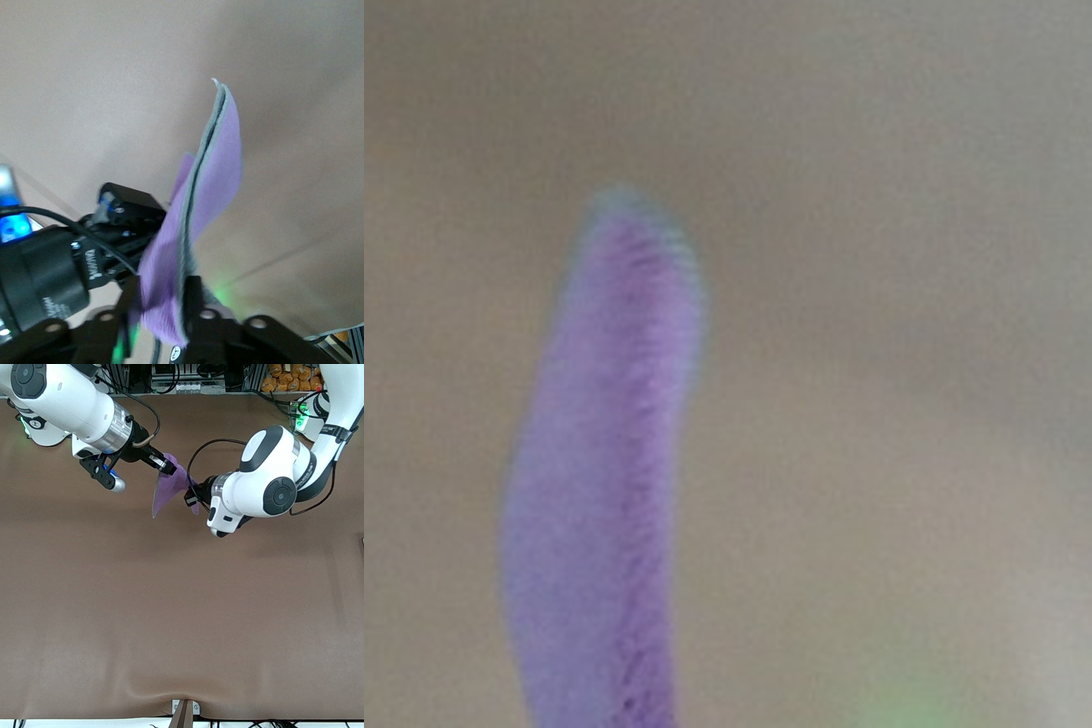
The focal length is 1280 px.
Question: ok so pixel [869, 449] and the towel at [602, 531], which one is further away from the camera in this shot
Answer: Pixel [869, 449] is deeper.

Question: Give me the range from the camera to pixel [754, 308].
Answer: Depth: 415 mm.

Question: Pixel [757, 390] is how far from the camera?
Answer: It's 441 mm away.

